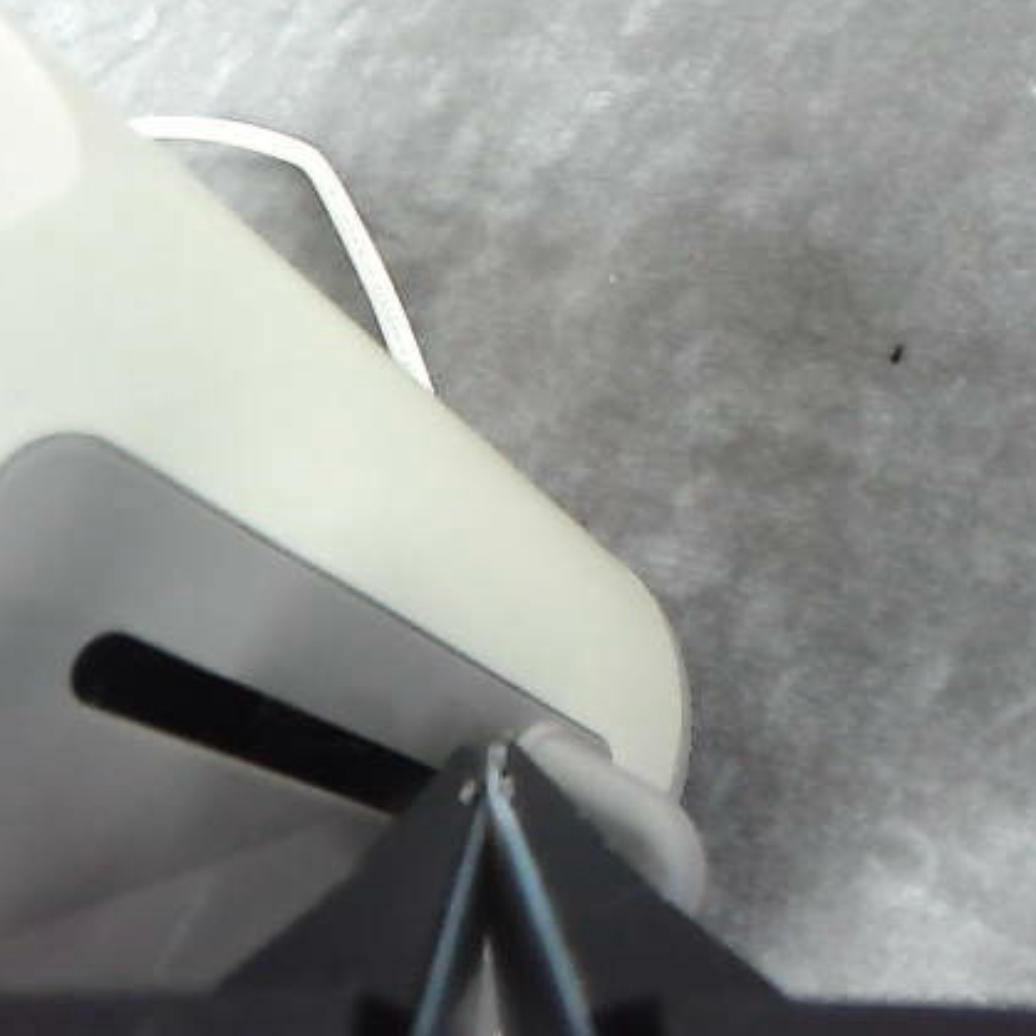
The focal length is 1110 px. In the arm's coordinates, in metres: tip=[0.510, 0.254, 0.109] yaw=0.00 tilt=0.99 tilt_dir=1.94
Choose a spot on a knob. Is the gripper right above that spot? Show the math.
Knob: at (640, 829)
Where the gripper would land: (726, 965)
Error right in the picture ≈ 0.006 m (measured in the arm's xy plane; from this camera angle, the point appears left of the landing spot)
Error up in the picture ≈ 0.007 m
Picture right, in the arm's axes = (cos(yaw), sin(yaw)) = (cos(0.00), sin(0.00)) = (1.000, 0.000)
Picture up, in the arm's axes = (-sin(yaw), cos(yaw)) = (0.000, 1.000)
Move = error right × picture right + error up × picture up = 0.006 × (1.000, 0.000) + 0.007 × (0.000, 1.000) = (0.006, 0.007) m
New position = tip + move = (0.510, 0.254) + (0.006, 0.007) = (0.516, 0.261) m
Length of the move = √(0.006² + 0.007²) = 0.009 m
Lined up (within 0.02 m)? 0.009 < 0.02, so yes
